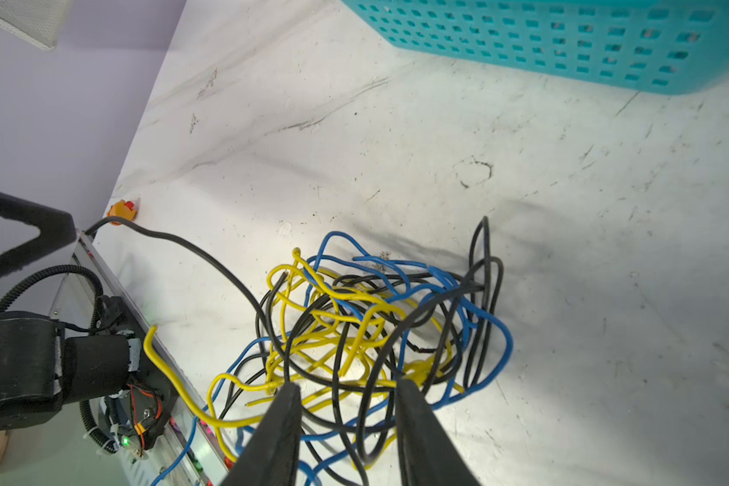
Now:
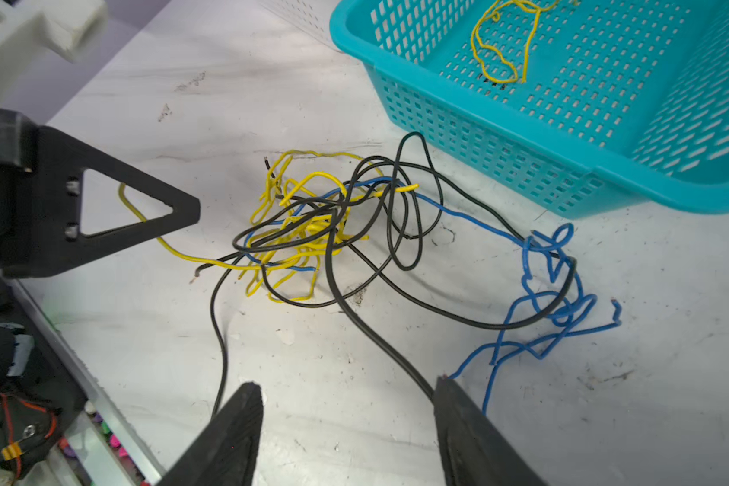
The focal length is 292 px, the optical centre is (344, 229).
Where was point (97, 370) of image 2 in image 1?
[181, 362]
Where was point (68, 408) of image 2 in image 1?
[168, 395]
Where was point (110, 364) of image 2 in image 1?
[189, 357]
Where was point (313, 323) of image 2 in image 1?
hidden
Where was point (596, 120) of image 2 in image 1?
out of view
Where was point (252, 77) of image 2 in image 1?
[253, 56]
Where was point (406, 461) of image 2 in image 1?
hidden
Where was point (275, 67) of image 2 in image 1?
[271, 35]
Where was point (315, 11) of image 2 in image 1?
out of view
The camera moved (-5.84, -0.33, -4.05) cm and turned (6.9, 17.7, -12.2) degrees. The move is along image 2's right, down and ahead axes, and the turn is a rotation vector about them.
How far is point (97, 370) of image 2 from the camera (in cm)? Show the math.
Same point in image 1: (181, 362)
Lens distortion: small, but non-square pixels can throw off triangulation
Depth ≈ 26.3 cm
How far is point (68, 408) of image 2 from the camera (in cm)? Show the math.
Same point in image 1: (168, 395)
Lens distortion: small, but non-square pixels can throw off triangulation
Depth ≈ 24.7 cm
